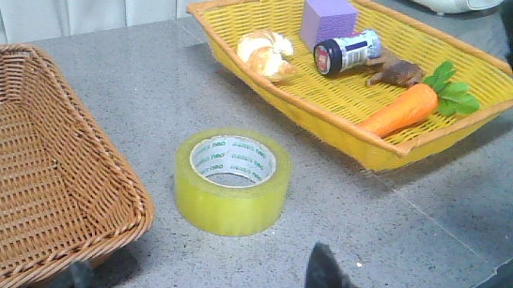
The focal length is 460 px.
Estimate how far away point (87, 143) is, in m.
0.423
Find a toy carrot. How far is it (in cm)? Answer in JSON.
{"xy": [439, 93], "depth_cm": 57.1}
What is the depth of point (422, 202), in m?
0.478
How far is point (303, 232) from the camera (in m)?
0.437
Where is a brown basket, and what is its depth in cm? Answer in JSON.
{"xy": [25, 191], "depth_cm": 43.6}
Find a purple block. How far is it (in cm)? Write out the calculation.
Position in the image: (328, 15)
Edges: (300, 28), (353, 8)
Size in the image = √((353 - 300)² + (28 - 8)²) = 57 px
Physical size ≈ 8.2 cm
Distance from the camera = focal length · physical size / size in the image = 460 · 8.2 / 57 = 66.2 cm
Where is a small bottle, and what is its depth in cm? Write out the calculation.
Position in the image: (336, 54)
Edges: (315, 61), (381, 43)
Size in the image = √((381 - 315)² + (61 - 43)²) = 68 px
Physical size ≈ 9.1 cm
Distance from the camera = focal length · physical size / size in the image = 460 · 9.1 / 68 = 61.6 cm
